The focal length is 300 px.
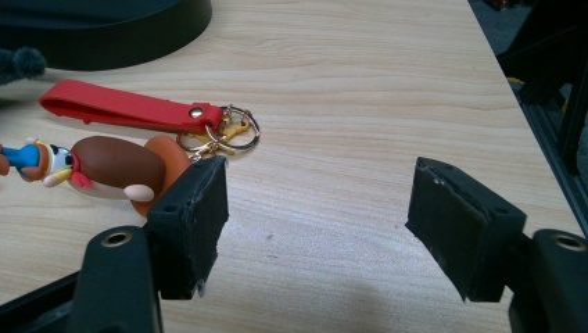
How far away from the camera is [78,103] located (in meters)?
0.17

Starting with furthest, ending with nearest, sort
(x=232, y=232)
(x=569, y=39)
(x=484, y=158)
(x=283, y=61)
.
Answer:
(x=569, y=39), (x=283, y=61), (x=484, y=158), (x=232, y=232)

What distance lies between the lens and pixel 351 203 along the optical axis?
14.5 cm

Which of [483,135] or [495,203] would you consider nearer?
[495,203]

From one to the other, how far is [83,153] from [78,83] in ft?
0.31

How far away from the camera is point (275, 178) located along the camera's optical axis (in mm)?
153

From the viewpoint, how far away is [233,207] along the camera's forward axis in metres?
0.14

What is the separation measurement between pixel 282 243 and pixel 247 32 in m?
0.18

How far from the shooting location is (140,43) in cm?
20.2

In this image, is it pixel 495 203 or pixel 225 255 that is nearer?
pixel 495 203

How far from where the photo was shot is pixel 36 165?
0.312 feet

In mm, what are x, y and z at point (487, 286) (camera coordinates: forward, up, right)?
(69, -28, 45)

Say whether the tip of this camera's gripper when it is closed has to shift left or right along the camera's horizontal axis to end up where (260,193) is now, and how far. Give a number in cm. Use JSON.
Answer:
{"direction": "left", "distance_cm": 2.5}

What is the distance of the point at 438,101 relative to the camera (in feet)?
0.63

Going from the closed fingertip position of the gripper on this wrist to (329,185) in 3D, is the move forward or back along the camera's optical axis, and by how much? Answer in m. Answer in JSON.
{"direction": "forward", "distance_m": 0.039}

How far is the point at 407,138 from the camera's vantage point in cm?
17.2

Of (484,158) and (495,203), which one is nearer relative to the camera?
(495,203)

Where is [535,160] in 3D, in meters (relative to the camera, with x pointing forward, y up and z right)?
(0.164, 0.003, 0.133)

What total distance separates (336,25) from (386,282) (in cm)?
20.8

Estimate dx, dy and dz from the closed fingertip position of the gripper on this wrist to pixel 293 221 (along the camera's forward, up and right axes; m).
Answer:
(0.026, -0.019, -0.009)

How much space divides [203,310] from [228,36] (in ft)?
0.65

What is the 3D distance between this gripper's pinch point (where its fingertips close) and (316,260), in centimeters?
3.6

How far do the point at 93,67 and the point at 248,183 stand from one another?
0.480ft

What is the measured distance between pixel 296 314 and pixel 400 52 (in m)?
0.20

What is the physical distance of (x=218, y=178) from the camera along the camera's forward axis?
0.09 m

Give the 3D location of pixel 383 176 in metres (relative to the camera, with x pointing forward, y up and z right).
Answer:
(0.155, -0.005, 0.046)

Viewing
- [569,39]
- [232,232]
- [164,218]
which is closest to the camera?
[164,218]
